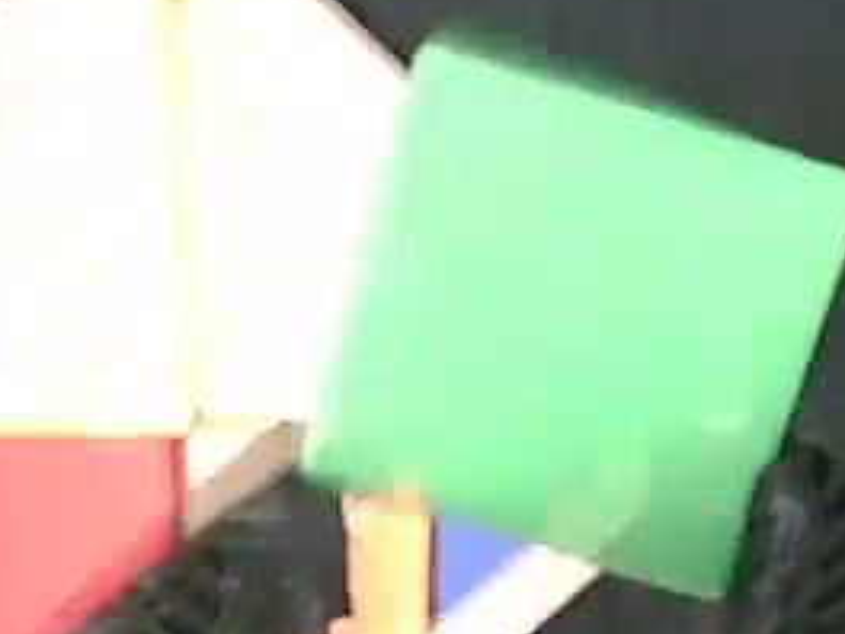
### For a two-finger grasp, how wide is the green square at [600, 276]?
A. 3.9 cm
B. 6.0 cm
A

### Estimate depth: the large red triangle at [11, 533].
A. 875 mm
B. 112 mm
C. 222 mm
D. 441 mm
C

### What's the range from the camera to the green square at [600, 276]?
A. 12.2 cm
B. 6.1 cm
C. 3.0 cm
A

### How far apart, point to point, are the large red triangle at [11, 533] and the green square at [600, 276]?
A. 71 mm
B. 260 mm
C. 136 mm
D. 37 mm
C

